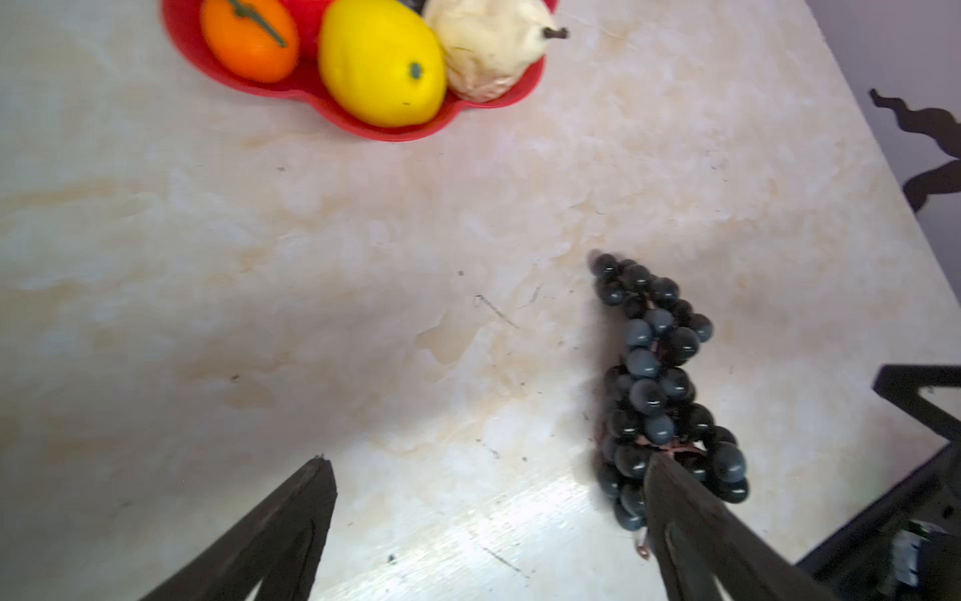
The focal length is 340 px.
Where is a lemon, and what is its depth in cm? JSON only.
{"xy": [382, 55], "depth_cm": 16.7}
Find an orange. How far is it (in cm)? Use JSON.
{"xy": [252, 53], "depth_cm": 17.4}
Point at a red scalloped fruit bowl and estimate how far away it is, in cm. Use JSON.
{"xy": [181, 32], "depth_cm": 16.7}
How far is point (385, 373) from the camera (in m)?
0.20
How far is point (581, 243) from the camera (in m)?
0.26
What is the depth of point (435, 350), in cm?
21.3
